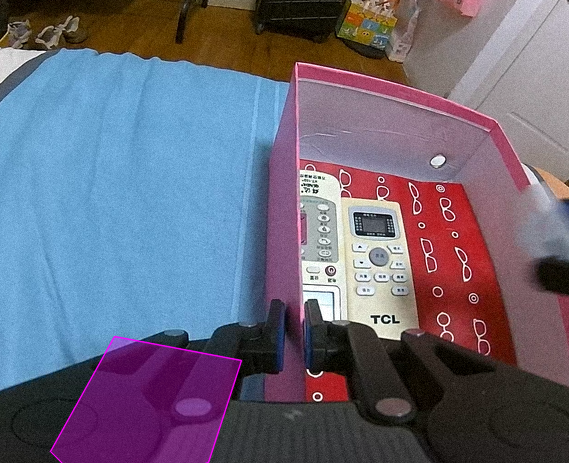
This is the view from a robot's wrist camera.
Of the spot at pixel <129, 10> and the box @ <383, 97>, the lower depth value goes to the box @ <383, 97>.
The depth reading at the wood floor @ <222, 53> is 1146 mm.
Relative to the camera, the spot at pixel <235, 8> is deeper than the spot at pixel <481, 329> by 1111 mm.
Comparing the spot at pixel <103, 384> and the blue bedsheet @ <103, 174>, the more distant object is the blue bedsheet @ <103, 174>.
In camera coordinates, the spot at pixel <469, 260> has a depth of 278 mm.
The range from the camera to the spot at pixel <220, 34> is 1212 mm.
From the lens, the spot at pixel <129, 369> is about 76 mm away.
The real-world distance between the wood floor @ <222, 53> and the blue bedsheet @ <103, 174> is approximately 1074 mm.
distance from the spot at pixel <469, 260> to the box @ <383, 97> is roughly 164 mm
